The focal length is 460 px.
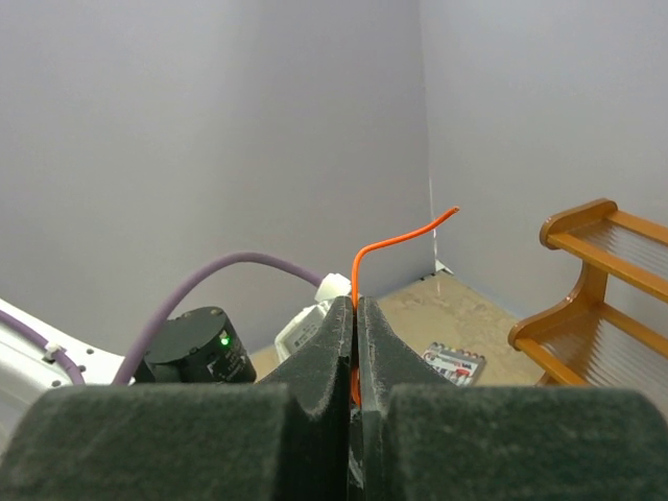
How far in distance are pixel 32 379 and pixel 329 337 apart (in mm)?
312

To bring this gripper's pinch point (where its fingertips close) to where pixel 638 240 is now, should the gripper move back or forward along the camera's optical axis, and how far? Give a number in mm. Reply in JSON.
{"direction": "forward", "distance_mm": 329}

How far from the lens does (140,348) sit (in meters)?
0.29

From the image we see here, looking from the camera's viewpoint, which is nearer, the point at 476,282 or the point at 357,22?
the point at 357,22

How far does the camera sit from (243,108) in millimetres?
749

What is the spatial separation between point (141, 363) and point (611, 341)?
0.57 m

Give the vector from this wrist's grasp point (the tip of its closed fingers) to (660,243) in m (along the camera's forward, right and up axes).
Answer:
(0.314, 0.343, 0.025)

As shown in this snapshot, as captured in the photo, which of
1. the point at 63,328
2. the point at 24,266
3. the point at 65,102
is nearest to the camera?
the point at 65,102

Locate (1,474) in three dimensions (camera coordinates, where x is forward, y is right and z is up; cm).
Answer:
(3.2, -2.3, -1.6)

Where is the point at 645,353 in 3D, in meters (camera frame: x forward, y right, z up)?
(0.525, 0.380, -0.125)

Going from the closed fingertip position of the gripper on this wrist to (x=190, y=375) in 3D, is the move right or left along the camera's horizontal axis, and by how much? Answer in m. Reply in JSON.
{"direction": "left", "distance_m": 0.092}

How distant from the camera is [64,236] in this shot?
0.71 m

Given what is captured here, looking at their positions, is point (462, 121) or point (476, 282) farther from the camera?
point (476, 282)

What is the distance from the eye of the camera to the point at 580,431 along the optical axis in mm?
31

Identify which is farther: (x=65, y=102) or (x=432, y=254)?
(x=432, y=254)

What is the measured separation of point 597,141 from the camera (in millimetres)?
559

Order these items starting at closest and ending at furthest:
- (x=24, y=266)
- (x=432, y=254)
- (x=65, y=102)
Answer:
(x=65, y=102), (x=24, y=266), (x=432, y=254)

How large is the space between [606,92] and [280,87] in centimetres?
48.4

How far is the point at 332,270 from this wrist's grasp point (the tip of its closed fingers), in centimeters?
78.8

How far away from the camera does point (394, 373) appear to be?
8.3 cm

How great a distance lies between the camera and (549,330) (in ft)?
1.84

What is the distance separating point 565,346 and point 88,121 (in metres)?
0.73

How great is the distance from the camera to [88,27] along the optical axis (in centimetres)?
62.7

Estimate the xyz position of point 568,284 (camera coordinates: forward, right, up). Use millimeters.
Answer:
(684, 366, -53)

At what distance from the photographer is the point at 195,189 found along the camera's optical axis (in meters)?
0.76

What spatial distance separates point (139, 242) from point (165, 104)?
0.733 feet

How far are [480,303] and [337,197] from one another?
0.35 m
